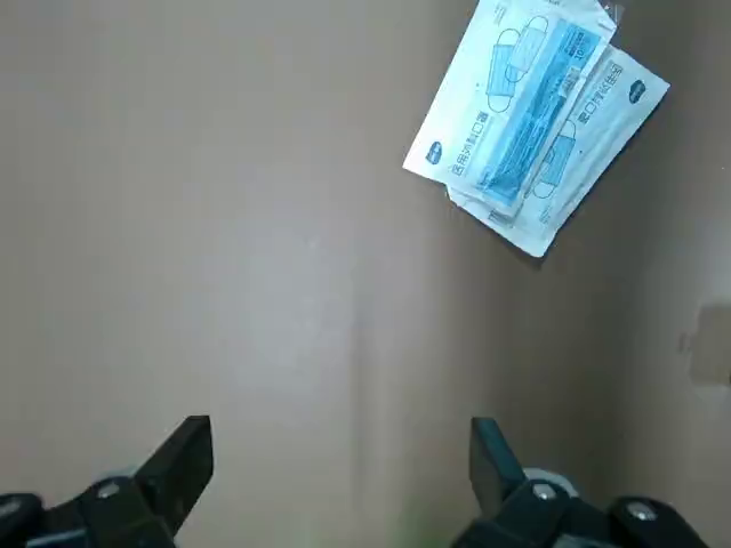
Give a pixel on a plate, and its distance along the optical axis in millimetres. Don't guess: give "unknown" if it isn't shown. unknown
